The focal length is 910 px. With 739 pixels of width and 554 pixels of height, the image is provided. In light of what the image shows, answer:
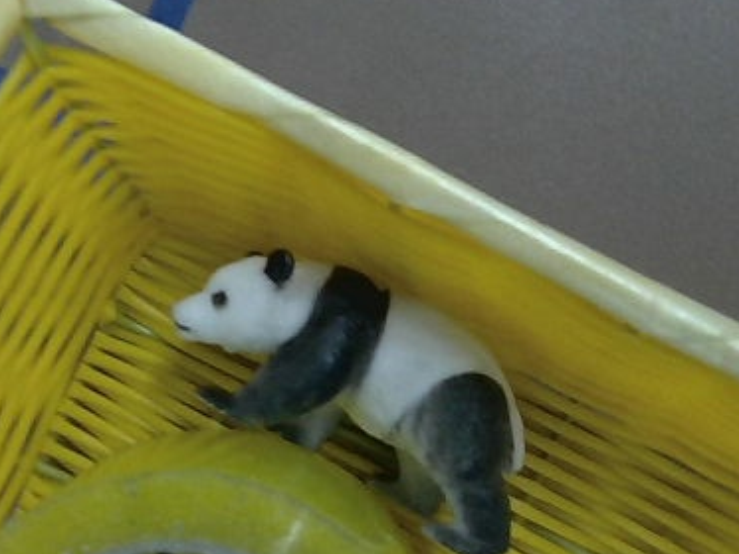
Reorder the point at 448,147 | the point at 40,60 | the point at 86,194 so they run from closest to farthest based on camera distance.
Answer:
1. the point at 40,60
2. the point at 86,194
3. the point at 448,147

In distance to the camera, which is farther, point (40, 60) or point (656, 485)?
point (656, 485)

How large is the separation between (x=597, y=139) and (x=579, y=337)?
0.240 ft

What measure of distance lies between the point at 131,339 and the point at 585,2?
0.469 ft

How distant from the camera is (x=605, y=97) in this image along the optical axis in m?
0.24

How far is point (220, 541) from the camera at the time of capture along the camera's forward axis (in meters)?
0.17

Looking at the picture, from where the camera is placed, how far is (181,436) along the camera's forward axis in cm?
20.4

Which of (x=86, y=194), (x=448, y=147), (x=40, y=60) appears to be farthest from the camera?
(x=448, y=147)

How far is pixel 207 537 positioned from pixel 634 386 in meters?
0.09

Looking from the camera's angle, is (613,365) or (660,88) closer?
(613,365)

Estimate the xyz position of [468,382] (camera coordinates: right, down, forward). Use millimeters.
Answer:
(21, 22, 195)

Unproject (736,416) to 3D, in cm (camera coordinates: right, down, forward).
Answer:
(7.0, 2.7, 18.4)

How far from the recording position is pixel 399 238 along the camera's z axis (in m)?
0.18

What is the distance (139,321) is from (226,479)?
2.66 inches

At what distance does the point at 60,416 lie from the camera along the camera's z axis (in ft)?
0.75

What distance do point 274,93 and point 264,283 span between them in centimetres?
4.7

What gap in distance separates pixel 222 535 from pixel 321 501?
0.067ft

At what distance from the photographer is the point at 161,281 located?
0.751 feet

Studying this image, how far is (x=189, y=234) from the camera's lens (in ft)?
0.75

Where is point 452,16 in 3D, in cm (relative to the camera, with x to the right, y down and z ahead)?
(2.1, -6.6, 23.7)

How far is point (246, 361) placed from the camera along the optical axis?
0.23m

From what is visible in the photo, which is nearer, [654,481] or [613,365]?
[613,365]

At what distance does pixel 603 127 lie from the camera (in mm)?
237
